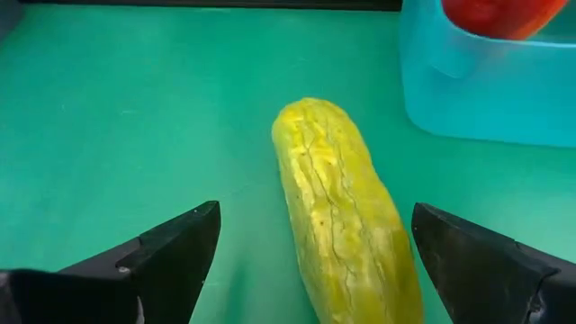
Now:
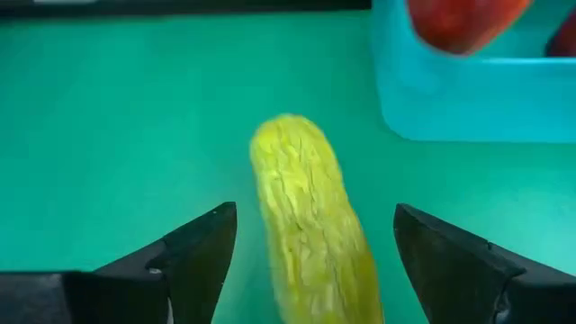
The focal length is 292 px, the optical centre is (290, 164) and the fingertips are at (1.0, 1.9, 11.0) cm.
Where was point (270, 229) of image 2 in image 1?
[298, 205]
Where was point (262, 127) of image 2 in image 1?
[286, 108]
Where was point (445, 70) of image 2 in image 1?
[479, 54]
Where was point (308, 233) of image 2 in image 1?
[340, 206]
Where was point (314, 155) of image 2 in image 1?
[341, 132]
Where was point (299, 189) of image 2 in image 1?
[327, 164]
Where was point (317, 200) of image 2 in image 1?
[346, 175]
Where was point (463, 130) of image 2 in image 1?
[494, 127]
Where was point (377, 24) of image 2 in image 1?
[406, 19]
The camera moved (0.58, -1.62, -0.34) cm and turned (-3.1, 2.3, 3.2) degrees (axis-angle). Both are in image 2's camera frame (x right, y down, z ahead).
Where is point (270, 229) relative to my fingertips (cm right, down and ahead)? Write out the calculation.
Match in image 1: (298, 205)
Lens distortion: small
With the camera's turn undone = (298, 205) rotated by (3.1, -2.3, -3.2) degrees = (288, 189)
Shift in y = 189 - 229 = -40 px
Pixels from centre = 189 - 164 = 25 px
Depth = (focal length × move down - pixels from centre × move ahead) / shift = (292 × (-1.62) - 25 × (-0.34)) / (-40) = (-473.04 - (-8.5)) / (-40) = -464.54 / (-40) = 11.6 cm
Right of the camera = (x - centre x) × depth / focal length = (270 - 290) × 11.6 / 292 = -0.8 cm
Down from the camera = (y - centre y) × depth / focal length = (229 - 164) × 11.6 / 292 = 2.6 cm
From the fingertips = (right, down, depth) - fingertips = (-0.8, 2.6, 11.6) - (1.0, 1.9, 11.0) = (-1.8, 0.7, 0.6) cm
Between the fingers? yes
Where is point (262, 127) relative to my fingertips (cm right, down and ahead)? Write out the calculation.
Match in image 1: (286, 108)
Lens distortion: small
With the camera's turn undone = (286, 108) rotated by (3.1, -2.3, -3.2) degrees = (271, 92)
Shift in y = 92 - 127 = -35 px
Pixels from centre = 92 - 164 = -72 px
Depth = (focal length × move down - pixels from centre × move ahead) / shift = (292 × (-1.62) - (-72) × (-0.34)) / (-35) = (-473.04 - 24.48) / (-35) = -497.52 / (-35) = 14.2 cm
Right of the camera = (x - centre x) × depth / focal length = (262 - 290) × 14.2 / 292 = -1.4 cm
Down from the camera = (y - centre y) × depth / focal length = (127 - 164) × 14.2 / 292 = -1.8 cm
From the fingertips = (right, down, depth) - fingertips = (-1.4, -1.8, 14.2) - (1.0, 1.9, 11.0) = (-2.4, -3.7, 3.2) cm
Between the fingers? no
